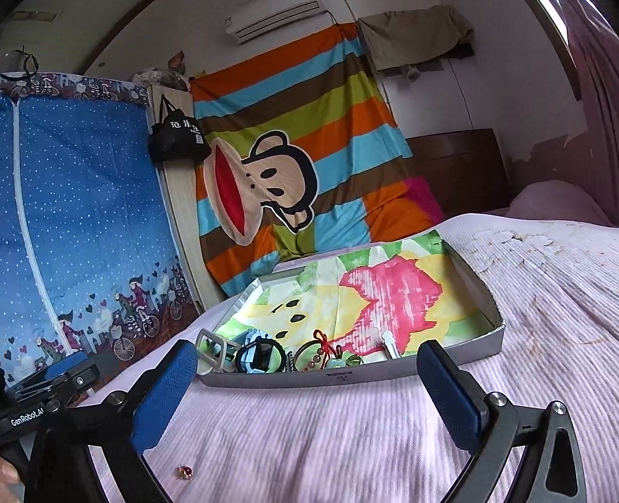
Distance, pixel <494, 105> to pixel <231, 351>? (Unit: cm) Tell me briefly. The distance is about 189.1 cm.
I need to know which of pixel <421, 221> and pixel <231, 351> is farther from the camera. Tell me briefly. The more distant is pixel <421, 221>.
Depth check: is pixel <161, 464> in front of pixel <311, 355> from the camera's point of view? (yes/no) yes
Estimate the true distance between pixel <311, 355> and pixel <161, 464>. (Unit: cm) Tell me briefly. They're about 20.6 cm apart.
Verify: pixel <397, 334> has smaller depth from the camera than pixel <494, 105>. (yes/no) yes
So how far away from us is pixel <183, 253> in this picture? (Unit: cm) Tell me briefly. Approximately 130.9 cm.
